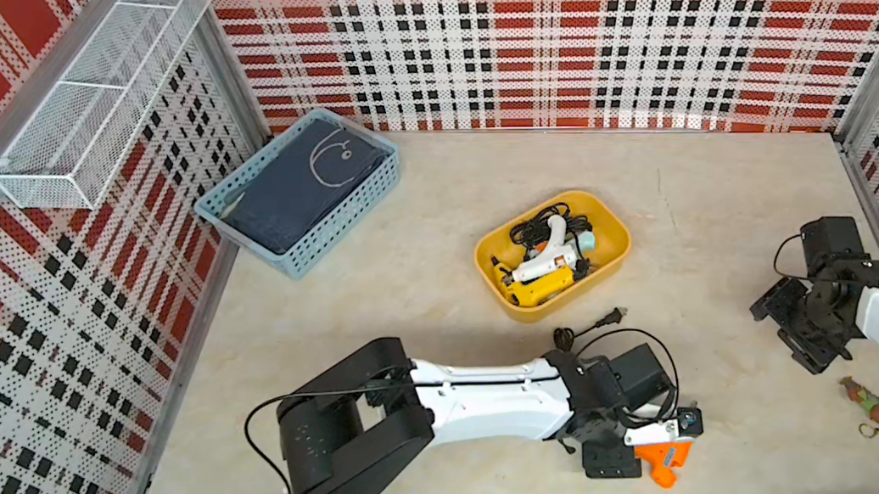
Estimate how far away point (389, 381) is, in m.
0.51
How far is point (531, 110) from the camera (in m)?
1.27
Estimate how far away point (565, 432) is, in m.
0.62
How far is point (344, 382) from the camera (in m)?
0.50
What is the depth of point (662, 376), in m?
0.67
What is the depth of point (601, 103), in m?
1.26
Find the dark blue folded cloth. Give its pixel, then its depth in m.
(325, 159), 1.093 m
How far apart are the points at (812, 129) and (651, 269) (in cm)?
51.4
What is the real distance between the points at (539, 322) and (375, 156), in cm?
40.3
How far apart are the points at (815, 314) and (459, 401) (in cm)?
45.2
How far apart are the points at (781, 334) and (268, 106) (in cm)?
100.8
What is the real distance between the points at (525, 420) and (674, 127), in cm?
85.5
